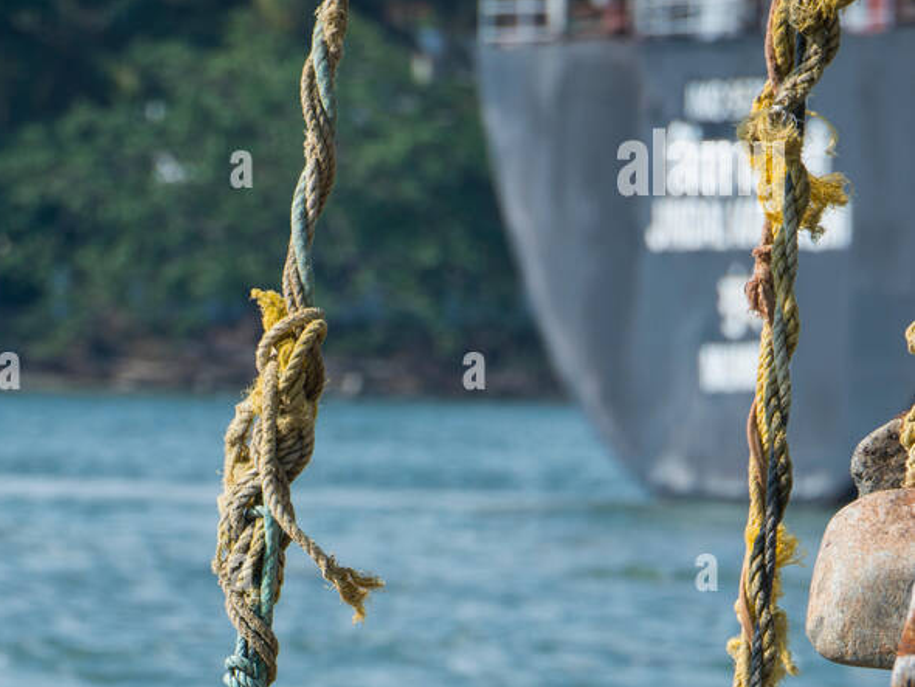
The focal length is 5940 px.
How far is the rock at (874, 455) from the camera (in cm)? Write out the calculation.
Endpoints: (896, 416), (896, 489)
Real size ~ 13.4 cm
Size in pixels = 489 - 416 = 73 px
Depth = focal length * real size / size in pixels = 5940 * 13.4 / 73 = 1090.4 cm
